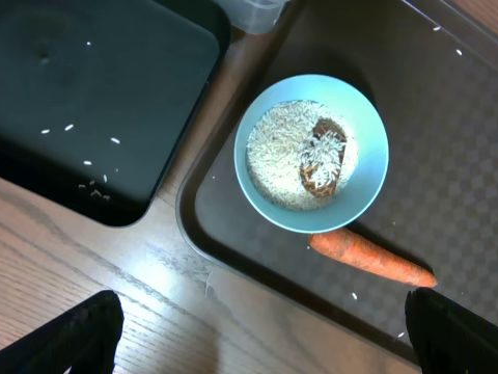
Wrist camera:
Operator: To blur out the part of the black tray at (480, 211) for privacy, which half of the image should I blur, right or left?
1: left
2: right
Robot: 2: right
Operator: Which way does the carrot travel if it's shoved outward, away from the photo's middle, right or left?
1: right
2: left
Robot: 1: right
